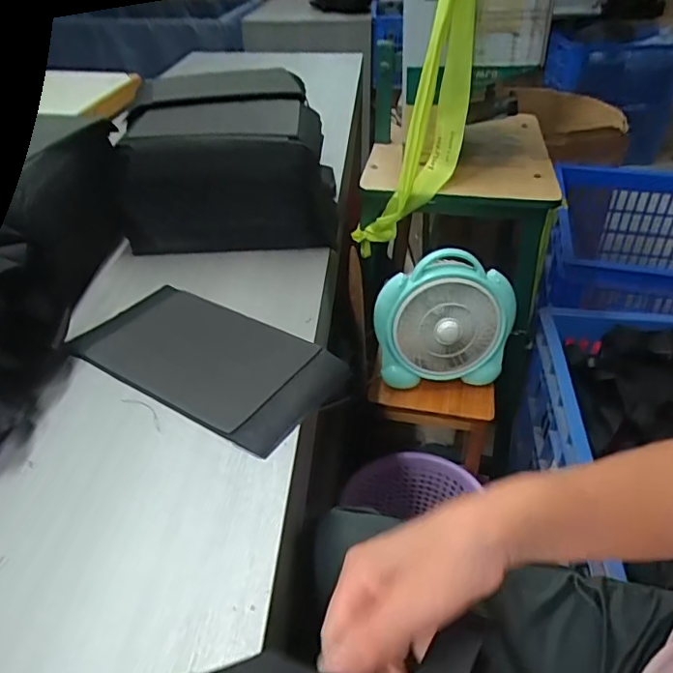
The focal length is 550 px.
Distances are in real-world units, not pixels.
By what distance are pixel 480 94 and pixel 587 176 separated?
28.95 inches

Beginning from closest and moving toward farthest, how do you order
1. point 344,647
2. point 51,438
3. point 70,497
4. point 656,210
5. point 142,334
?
1. point 344,647
2. point 70,497
3. point 51,438
4. point 142,334
5. point 656,210

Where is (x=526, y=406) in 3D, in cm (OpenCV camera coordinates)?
(41.7, 15.4, 120.0)

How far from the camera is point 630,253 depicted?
1710 millimetres

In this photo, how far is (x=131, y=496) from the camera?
1.546 ft

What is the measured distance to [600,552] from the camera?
13.72 inches

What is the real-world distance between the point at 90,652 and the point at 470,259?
0.735m

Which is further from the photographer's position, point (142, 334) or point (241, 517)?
point (142, 334)

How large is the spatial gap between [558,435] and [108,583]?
0.758 m

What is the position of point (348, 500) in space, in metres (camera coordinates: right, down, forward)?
(0.022, 0.300, 1.000)

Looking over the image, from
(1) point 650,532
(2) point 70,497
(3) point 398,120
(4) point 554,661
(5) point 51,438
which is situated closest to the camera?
(1) point 650,532

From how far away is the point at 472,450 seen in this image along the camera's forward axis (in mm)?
1000

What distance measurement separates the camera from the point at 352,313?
2.929ft

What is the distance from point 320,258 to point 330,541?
1.279ft

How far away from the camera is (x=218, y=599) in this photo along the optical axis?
15.59 inches

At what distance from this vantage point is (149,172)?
0.705m

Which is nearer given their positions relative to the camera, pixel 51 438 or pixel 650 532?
pixel 650 532

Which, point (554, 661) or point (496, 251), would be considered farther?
point (496, 251)

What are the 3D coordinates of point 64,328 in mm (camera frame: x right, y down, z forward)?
(-293, -9, 588)

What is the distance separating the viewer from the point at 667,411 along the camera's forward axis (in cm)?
86.0

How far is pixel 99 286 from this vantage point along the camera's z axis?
0.713 m

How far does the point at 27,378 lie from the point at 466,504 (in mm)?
430

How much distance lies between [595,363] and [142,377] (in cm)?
75.4
